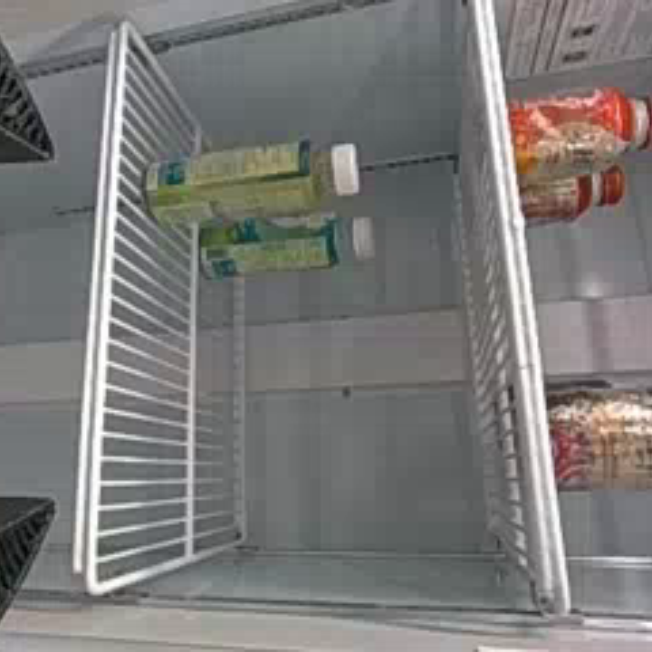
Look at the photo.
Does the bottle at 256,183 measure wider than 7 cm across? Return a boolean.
False
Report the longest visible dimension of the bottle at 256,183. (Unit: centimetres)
About 17.4 cm.
